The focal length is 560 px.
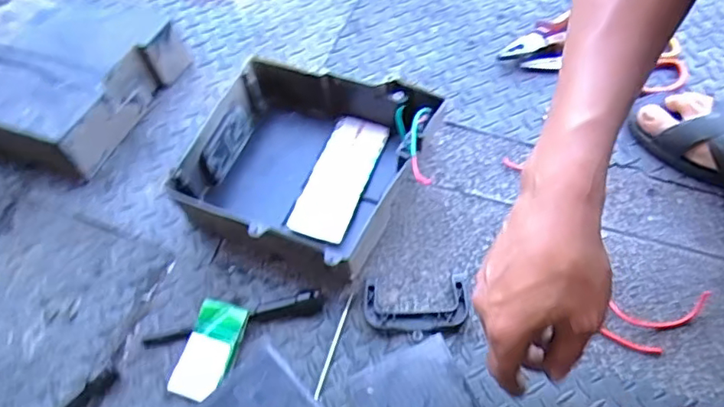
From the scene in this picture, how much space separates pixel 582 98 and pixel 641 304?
351 mm

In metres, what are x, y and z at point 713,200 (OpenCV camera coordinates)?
(0.397, -0.003, 0.635)

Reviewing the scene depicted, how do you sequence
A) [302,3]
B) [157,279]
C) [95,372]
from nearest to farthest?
[95,372] → [157,279] → [302,3]

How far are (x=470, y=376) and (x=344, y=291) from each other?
16.3 cm

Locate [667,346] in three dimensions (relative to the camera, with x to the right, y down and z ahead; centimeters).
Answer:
(31.3, 14.7, 57.5)

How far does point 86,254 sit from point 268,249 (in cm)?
22.4

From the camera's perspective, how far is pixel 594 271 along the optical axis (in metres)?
0.34

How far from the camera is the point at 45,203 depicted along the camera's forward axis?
2.372 feet

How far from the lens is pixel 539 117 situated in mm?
707

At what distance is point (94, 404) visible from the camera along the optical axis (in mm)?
589

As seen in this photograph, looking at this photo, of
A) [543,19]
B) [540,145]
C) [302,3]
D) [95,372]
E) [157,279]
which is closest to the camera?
[540,145]

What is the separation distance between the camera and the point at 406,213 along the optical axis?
0.67 meters

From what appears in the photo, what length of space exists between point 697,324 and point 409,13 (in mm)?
543

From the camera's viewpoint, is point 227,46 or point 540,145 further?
point 227,46

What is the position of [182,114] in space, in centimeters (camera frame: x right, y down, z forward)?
(-24.9, -12.4, 78.1)

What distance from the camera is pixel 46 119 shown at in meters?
0.68

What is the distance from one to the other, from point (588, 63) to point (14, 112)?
656mm

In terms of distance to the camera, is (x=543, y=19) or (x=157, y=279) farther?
(x=543, y=19)

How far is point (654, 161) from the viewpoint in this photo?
2.159ft

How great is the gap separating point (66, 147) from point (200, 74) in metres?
0.22

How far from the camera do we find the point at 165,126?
2.512 ft

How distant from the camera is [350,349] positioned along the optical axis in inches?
23.73

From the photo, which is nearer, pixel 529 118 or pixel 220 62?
pixel 529 118
